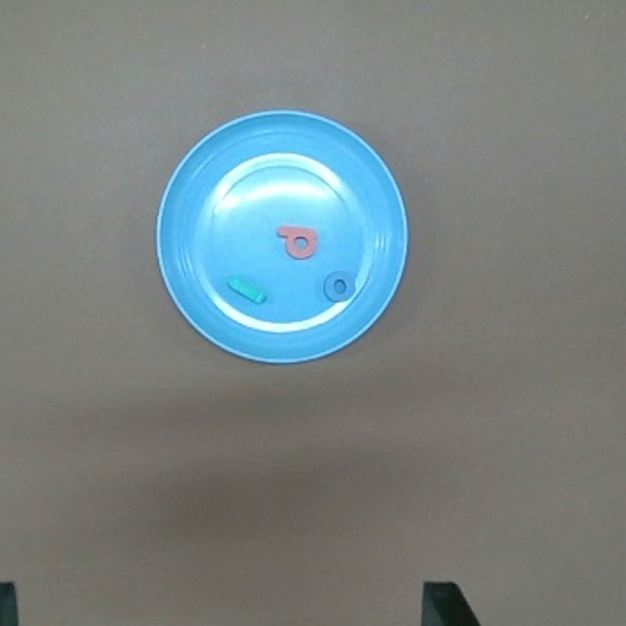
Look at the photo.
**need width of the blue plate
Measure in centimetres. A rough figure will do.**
20

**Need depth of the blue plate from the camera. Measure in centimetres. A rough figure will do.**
55

